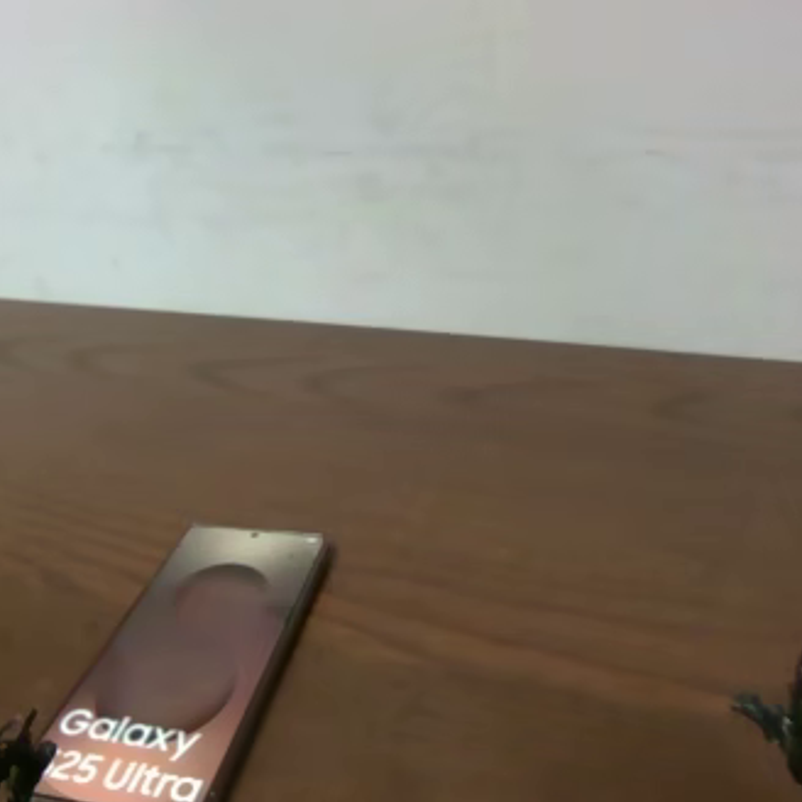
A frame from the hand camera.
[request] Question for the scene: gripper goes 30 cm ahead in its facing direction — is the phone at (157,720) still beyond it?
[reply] no
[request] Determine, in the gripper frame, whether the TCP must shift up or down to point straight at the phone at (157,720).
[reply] down
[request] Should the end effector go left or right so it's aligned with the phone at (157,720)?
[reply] left
